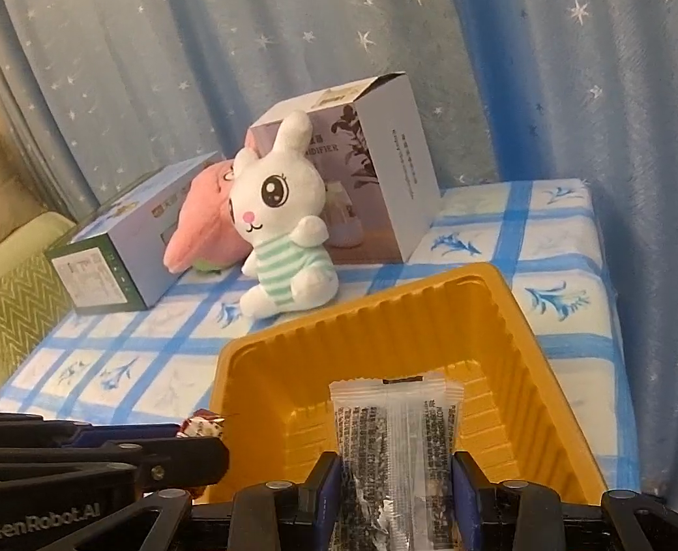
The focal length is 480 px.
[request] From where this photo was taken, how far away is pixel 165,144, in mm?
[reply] 1038mm
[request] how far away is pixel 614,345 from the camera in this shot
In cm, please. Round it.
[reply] 33cm
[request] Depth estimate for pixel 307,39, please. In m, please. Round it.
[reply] 0.73m
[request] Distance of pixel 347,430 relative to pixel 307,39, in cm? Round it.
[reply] 73cm
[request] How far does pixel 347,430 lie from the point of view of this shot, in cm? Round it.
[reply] 14cm
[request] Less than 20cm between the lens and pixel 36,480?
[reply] yes
